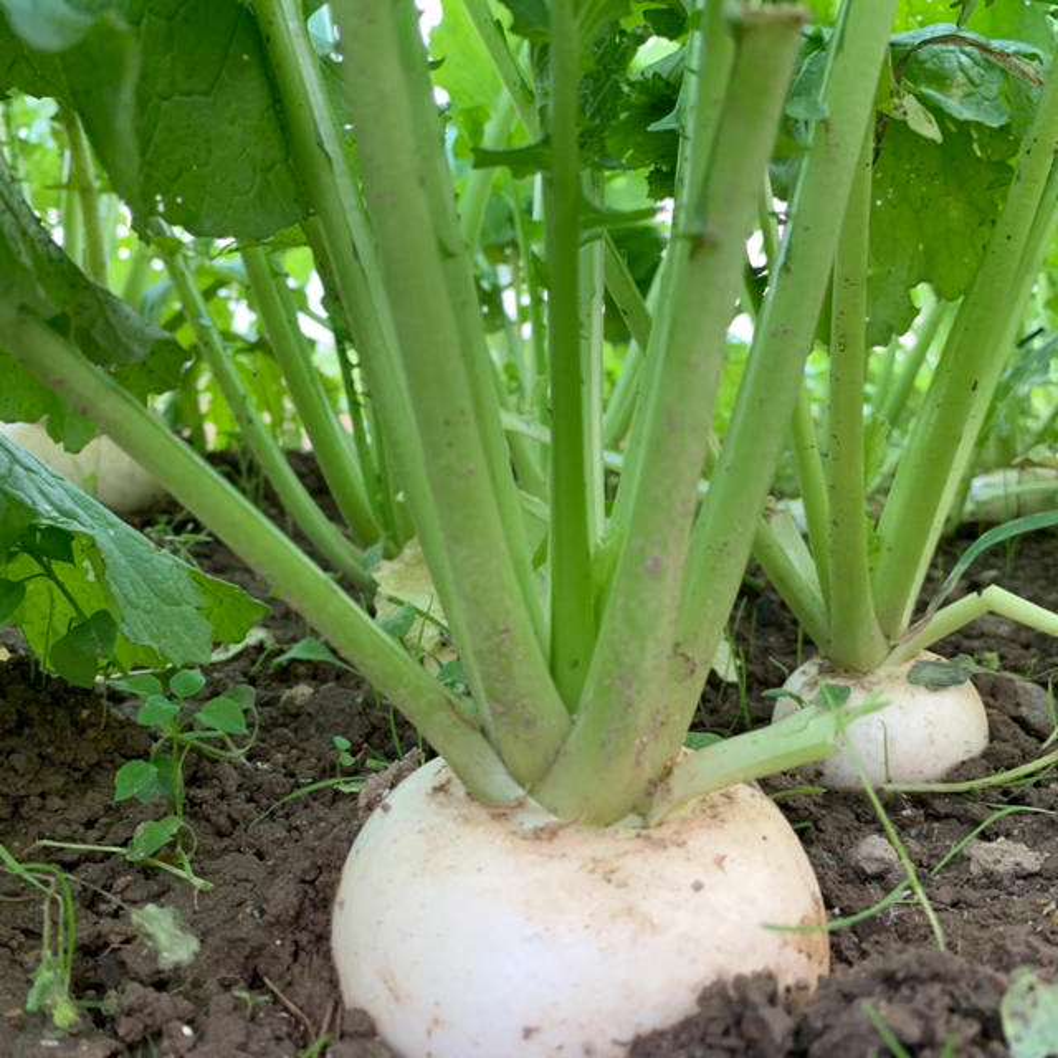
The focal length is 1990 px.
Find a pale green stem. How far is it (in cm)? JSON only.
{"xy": [673, 452], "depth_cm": 43.6}
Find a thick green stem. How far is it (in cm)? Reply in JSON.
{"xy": [460, 290], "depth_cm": 46.6}
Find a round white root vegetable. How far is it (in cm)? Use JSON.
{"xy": [561, 919], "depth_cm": 44.5}
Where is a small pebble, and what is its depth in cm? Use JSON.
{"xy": [1004, 858], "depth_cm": 53.6}
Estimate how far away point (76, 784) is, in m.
0.59
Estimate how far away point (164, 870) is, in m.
0.55
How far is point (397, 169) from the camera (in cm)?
42.1
